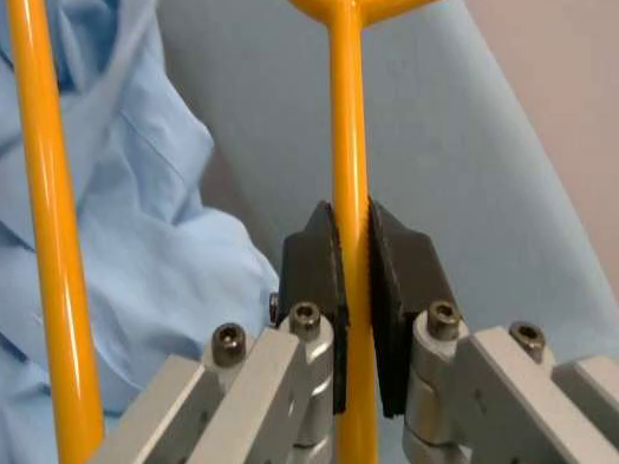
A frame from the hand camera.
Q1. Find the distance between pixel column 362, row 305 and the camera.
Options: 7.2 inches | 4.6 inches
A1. 4.6 inches

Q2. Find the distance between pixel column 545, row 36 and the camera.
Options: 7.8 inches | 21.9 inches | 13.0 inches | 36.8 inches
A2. 21.9 inches

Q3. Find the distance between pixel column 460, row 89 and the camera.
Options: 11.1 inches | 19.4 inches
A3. 19.4 inches

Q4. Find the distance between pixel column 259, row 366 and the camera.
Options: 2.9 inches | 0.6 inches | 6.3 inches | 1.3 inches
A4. 2.9 inches

